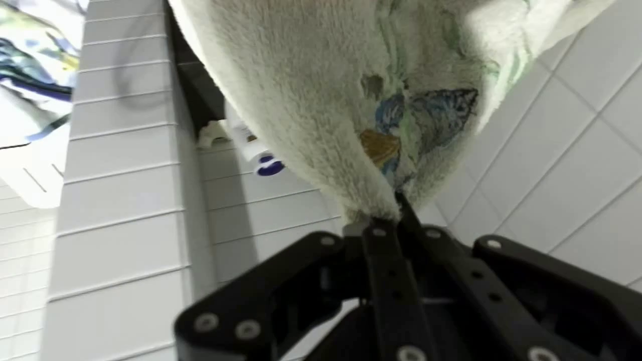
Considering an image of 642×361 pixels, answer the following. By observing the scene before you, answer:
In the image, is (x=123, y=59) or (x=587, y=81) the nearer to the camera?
(x=587, y=81)

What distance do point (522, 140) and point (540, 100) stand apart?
6.1 centimetres

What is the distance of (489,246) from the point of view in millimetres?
119

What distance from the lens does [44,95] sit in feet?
2.836

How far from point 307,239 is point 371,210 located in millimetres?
32

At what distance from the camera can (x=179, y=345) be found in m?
0.078

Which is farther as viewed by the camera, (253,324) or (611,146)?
(611,146)

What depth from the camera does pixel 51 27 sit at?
0.856 metres

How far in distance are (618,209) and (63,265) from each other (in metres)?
0.593

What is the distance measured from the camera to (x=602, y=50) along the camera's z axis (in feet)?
1.234

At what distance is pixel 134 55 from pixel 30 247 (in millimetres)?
1231

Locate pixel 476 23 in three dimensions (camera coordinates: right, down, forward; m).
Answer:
(0.066, -0.067, 0.157)

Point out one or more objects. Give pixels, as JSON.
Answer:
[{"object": "towel", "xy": [301, 84]}]

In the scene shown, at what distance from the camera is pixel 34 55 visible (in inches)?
33.19

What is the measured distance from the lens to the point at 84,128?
0.510 meters

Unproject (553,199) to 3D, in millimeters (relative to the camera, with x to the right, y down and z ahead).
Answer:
(298, 25, 472)

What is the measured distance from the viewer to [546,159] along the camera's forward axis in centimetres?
46.9

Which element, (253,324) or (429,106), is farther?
(429,106)
